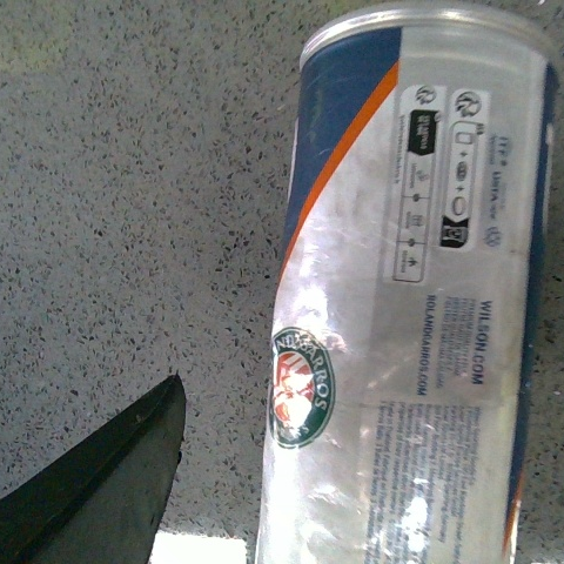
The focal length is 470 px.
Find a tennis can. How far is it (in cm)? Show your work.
Pixel: (427, 295)
Opposite edges: (279, 275), (536, 298)
Span in the image = √((536 − 279)² + (298 − 275)²) = 258 px
Real span ≈ 5.4 cm
Distance from the camera = focal length × real span / span in the image = 470 × 5.4 / 258 = 9.8 cm
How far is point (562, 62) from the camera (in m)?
0.161
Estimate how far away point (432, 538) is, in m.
0.093
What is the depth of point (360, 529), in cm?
9.5
